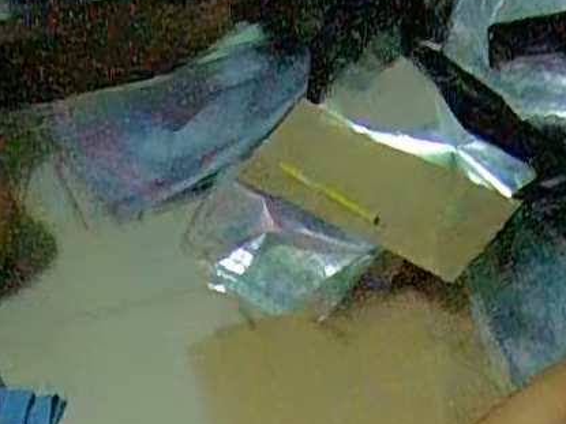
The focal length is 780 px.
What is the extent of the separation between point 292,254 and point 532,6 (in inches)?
13.21

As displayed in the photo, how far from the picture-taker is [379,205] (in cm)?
73.0

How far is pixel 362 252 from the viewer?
0.706 meters

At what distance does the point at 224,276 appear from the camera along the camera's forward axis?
28.38 inches

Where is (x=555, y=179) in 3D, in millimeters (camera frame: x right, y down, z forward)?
(278, -33, 795)

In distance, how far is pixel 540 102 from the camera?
0.777 meters

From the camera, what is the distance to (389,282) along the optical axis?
73.2 cm

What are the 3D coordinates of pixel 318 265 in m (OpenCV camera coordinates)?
(0.032, 0.048, 0.709)

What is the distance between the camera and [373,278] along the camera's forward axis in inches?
28.47

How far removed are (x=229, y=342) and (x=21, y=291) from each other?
0.844 ft

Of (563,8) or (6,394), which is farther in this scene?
(563,8)

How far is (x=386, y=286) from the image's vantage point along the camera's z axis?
733 millimetres

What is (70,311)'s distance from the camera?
2.792 feet

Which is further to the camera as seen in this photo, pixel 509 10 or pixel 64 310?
pixel 64 310

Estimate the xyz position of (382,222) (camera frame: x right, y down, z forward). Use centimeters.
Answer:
(9.5, 1.0, 74.1)

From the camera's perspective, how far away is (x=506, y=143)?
2.529 ft

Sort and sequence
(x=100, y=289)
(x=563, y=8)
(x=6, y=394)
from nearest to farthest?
(x=6, y=394)
(x=563, y=8)
(x=100, y=289)

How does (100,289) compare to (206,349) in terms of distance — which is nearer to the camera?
(206,349)

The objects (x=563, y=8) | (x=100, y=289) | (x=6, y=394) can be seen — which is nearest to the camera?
(x=6, y=394)

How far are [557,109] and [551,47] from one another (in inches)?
2.48

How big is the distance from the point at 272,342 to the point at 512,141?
1.015ft

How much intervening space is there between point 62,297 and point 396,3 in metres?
0.459

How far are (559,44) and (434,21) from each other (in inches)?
4.91
